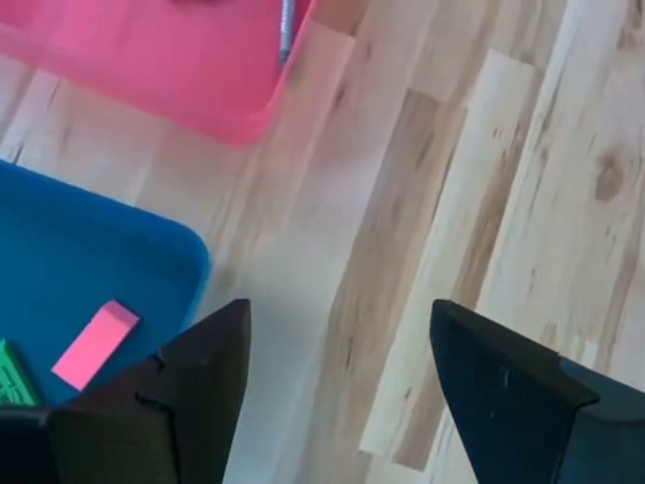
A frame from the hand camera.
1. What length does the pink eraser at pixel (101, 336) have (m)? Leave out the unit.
0.052
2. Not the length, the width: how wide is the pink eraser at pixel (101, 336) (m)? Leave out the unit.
0.022
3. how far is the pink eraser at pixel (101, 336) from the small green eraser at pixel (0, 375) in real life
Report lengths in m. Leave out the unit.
0.058
